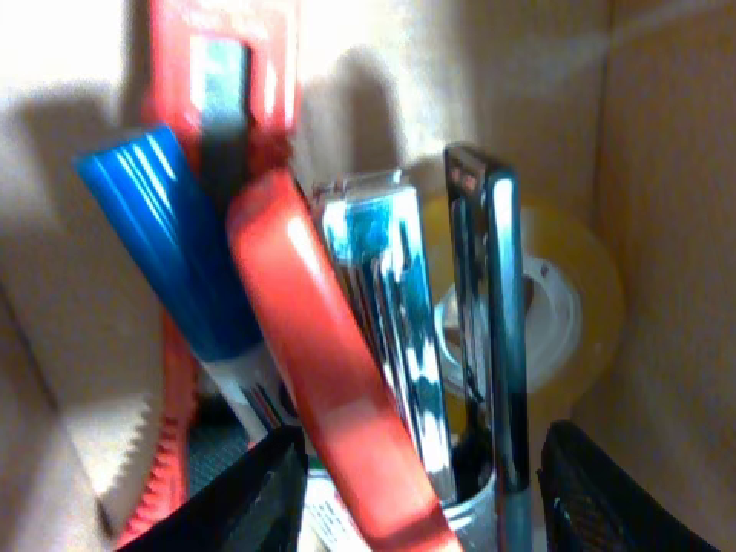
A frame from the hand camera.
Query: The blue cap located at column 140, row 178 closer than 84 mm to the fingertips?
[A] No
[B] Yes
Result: [B]
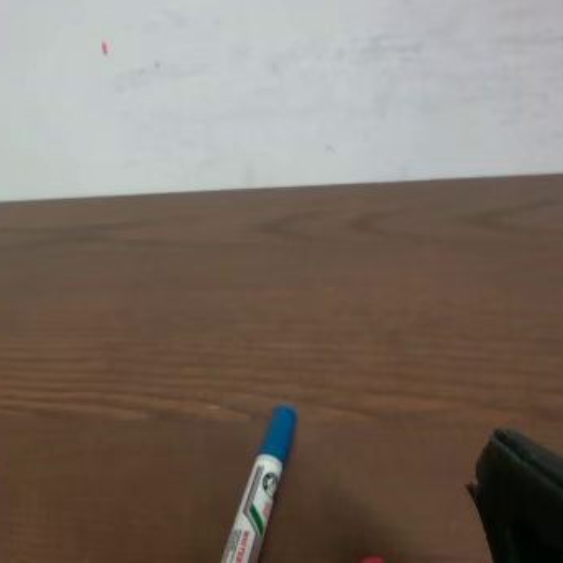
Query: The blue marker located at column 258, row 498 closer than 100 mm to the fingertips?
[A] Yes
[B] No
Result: [B]
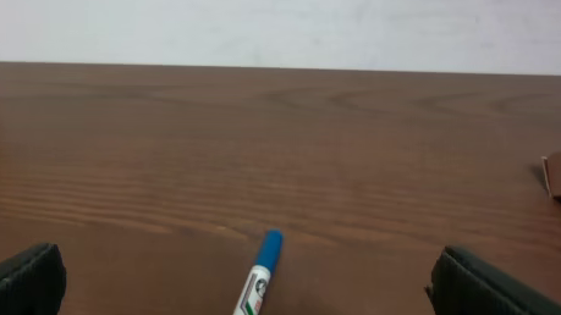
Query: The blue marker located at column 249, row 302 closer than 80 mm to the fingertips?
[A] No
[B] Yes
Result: [A]
